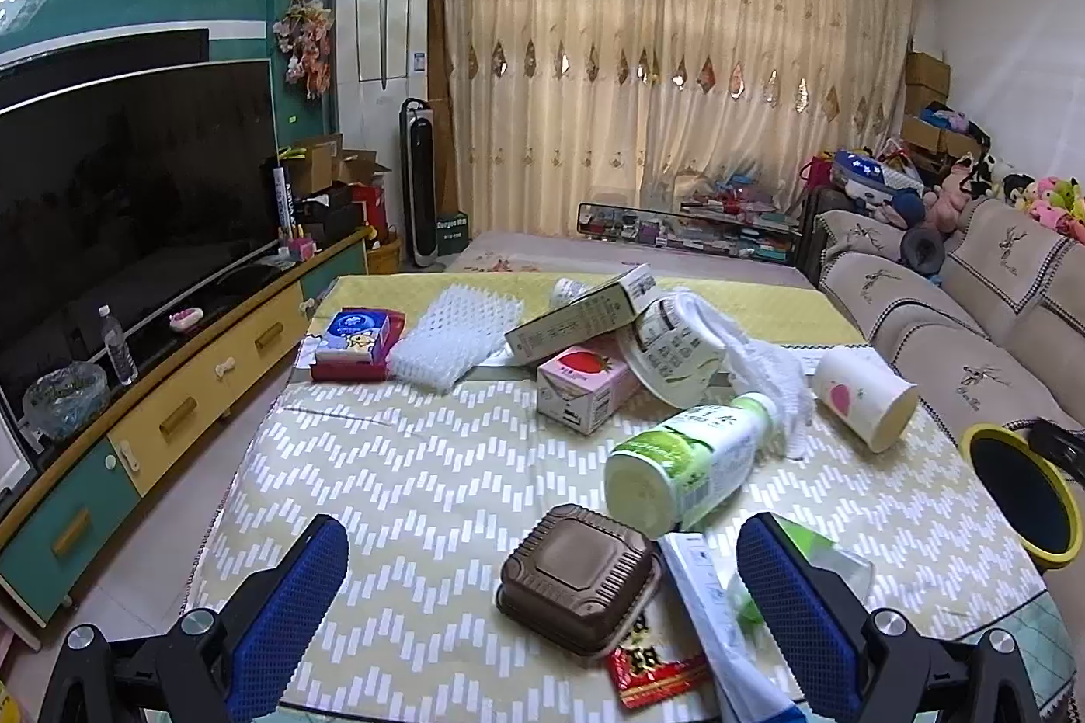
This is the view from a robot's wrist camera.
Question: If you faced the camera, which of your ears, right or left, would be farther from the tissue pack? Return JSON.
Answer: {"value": "left"}

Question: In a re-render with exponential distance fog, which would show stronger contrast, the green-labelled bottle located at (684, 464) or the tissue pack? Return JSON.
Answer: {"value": "the green-labelled bottle"}

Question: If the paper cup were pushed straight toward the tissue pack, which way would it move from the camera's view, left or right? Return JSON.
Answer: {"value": "left"}

